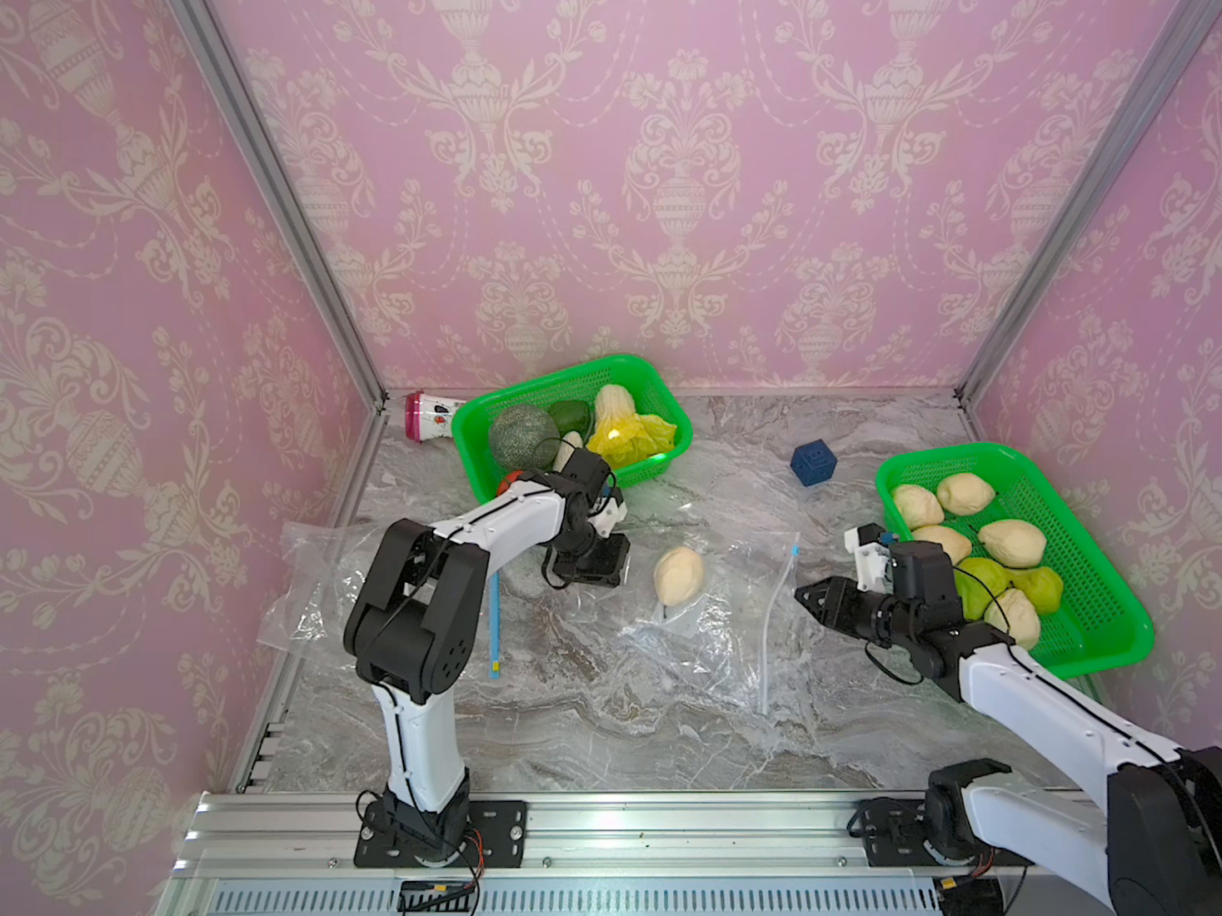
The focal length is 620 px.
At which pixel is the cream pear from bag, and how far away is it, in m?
(1010, 542), 0.943 m
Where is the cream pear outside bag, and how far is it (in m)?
(920, 509), 0.985 m
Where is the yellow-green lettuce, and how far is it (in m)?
(625, 442), 1.022 m
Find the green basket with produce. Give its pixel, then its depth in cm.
(617, 410), 108.4 cm
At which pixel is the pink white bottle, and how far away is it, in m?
(427, 416), 1.094 m
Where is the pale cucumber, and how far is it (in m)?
(566, 451), 1.075 m
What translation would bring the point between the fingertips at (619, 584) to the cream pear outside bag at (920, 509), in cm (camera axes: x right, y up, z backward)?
47.7, 11.0, -4.7
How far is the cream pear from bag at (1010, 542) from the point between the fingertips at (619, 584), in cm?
59.9
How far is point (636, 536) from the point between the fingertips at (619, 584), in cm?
10.7
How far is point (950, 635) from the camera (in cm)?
64.3
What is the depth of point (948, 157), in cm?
89.6
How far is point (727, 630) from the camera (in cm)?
84.7
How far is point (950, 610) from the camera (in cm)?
68.0
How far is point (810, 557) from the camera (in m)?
0.998
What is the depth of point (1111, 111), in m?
0.846
